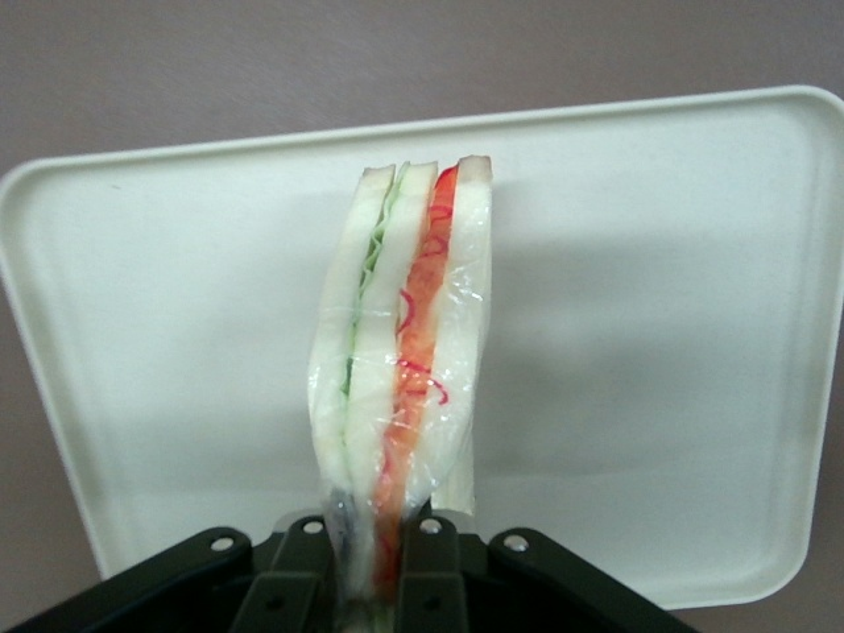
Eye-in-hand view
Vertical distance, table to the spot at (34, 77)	0.0 centimeters
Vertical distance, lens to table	23.6 centimeters
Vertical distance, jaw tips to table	9.4 centimeters
